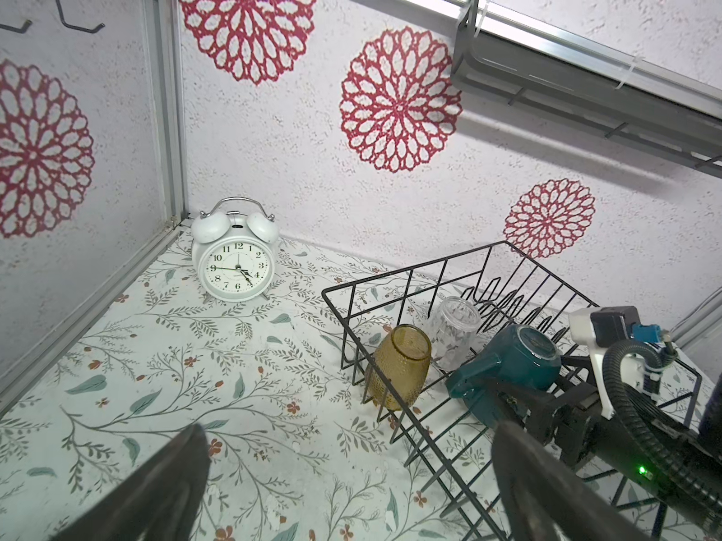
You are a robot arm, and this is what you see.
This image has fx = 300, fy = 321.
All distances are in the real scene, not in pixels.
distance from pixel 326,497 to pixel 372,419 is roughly 0.096 m
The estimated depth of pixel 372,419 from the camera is 0.374 m.
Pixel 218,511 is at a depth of 0.272 m.
